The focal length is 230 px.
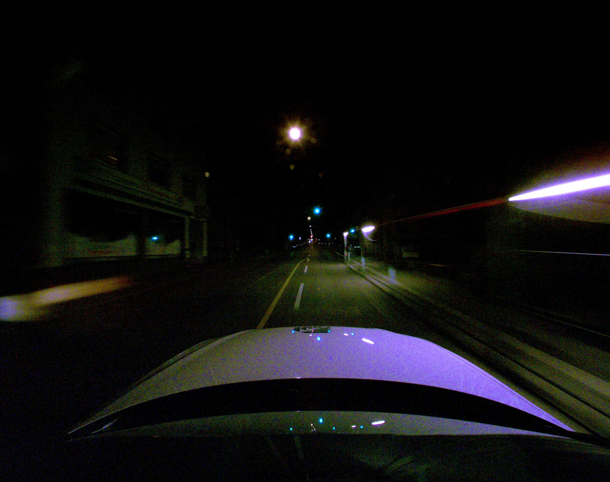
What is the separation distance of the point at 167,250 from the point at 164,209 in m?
2.24

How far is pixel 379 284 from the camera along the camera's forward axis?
7.80 metres

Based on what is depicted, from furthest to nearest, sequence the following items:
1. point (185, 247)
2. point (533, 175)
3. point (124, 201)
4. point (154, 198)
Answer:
1. point (533, 175)
2. point (185, 247)
3. point (154, 198)
4. point (124, 201)

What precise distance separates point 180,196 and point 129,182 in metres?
4.21

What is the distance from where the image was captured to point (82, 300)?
22.1 ft

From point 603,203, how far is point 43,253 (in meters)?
30.5

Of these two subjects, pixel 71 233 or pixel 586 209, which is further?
pixel 586 209

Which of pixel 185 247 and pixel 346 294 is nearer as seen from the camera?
pixel 346 294

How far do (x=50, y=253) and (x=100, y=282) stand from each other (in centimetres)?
199

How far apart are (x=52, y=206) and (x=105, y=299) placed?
11.1 feet

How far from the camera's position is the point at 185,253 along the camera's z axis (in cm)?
1445

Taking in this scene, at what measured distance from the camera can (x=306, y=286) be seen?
7692mm

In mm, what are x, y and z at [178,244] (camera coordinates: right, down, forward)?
(-8034, 270, 14080)

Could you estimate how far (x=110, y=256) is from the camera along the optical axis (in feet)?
30.6

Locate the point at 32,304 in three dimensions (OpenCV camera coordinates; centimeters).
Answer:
(-776, 179, 640)

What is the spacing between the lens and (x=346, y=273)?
35.3ft

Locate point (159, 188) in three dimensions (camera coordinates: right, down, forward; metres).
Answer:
(-7.95, -2.65, 12.09)

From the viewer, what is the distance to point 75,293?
753 centimetres

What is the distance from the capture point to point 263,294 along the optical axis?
687cm

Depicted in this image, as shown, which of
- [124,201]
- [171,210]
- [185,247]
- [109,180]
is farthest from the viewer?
[185,247]

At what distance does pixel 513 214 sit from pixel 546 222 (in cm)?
226

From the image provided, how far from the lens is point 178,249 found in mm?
14035

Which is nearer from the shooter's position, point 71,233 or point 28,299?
point 28,299
